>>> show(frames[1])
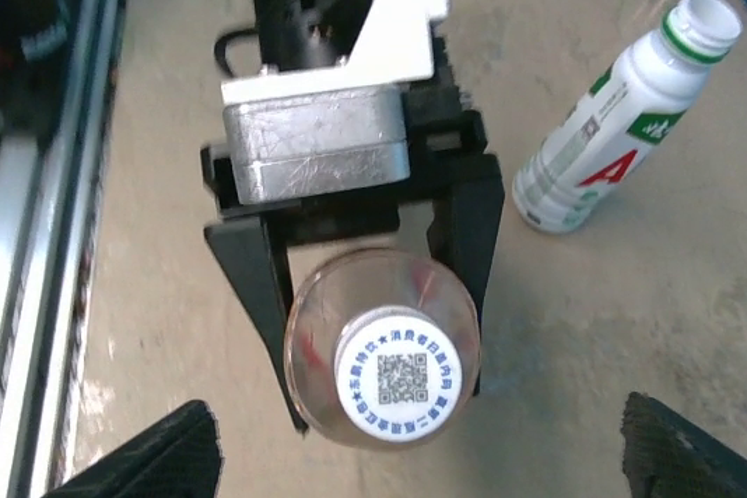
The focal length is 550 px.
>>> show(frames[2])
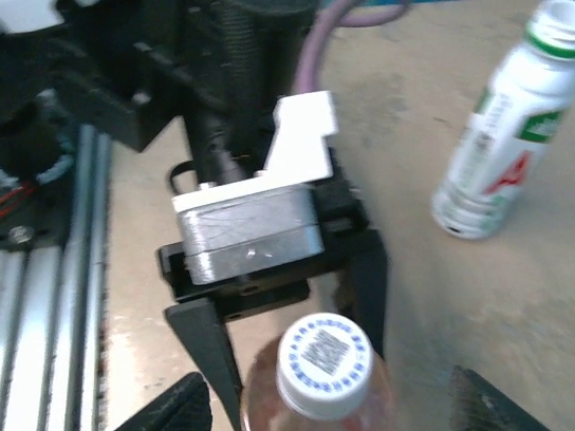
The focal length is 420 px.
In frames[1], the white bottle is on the right.
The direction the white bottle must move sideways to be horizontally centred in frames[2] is left.
